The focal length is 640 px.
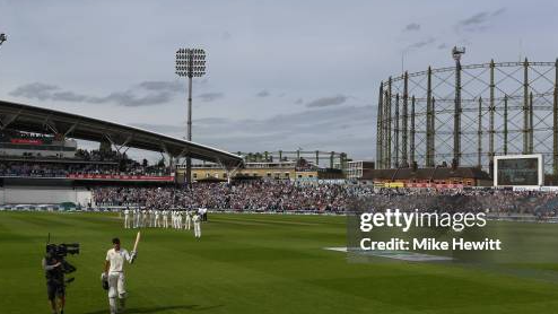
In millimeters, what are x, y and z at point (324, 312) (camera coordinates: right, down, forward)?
(1056, 3586, 14792)

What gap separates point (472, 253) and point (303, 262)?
7.76 m

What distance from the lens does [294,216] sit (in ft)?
245

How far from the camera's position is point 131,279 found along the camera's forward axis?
20.0m

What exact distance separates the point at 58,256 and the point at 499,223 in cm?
5587

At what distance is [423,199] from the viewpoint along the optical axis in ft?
240

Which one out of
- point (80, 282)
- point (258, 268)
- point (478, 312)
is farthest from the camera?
point (258, 268)

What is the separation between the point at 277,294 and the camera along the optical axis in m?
17.3

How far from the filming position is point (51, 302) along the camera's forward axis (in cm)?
1365

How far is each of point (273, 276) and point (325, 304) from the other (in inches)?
209

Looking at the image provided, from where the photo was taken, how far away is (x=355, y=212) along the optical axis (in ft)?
248

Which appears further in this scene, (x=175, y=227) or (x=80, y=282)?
(x=175, y=227)

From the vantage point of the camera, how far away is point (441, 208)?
202ft

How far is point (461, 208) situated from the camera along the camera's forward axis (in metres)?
64.3

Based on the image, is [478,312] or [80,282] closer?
[478,312]

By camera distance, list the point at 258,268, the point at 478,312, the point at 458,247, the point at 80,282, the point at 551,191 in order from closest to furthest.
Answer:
1. the point at 478,312
2. the point at 80,282
3. the point at 258,268
4. the point at 458,247
5. the point at 551,191

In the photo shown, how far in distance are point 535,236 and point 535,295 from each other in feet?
88.0

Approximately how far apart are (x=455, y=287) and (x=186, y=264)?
9.99 meters

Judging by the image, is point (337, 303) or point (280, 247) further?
point (280, 247)

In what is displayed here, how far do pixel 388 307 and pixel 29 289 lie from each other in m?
9.85

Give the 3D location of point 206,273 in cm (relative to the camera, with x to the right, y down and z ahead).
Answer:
(-243, 390, 2140)

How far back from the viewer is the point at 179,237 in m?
37.4

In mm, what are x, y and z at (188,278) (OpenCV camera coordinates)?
(-2873, 3840, 20308)
